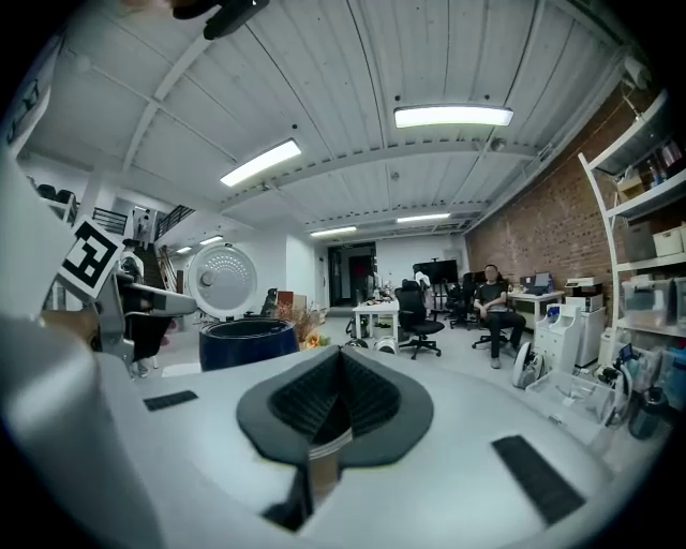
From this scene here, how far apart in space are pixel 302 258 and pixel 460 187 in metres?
4.140

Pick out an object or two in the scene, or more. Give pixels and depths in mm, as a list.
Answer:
- cooker (248, 342): 300 mm

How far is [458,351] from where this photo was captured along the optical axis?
6.494 feet

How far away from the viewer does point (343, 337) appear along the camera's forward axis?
10.717ft

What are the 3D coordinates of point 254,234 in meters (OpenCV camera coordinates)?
(-2.457, -0.963, 4.161)

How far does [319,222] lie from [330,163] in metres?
2.321

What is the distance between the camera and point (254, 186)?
2.535 m

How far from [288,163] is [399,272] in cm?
399.0

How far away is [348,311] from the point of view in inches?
200.84

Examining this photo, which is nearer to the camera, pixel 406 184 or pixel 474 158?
pixel 474 158

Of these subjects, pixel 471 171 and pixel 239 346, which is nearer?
pixel 239 346

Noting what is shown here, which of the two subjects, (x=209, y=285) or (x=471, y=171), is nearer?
(x=209, y=285)

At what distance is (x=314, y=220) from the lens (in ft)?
13.937

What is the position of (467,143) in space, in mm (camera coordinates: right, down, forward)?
(1704, -1707, 1529)

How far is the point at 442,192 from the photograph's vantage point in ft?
9.541

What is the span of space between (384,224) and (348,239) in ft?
3.832

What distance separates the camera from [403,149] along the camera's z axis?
71.09 inches

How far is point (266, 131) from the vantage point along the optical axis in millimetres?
1479
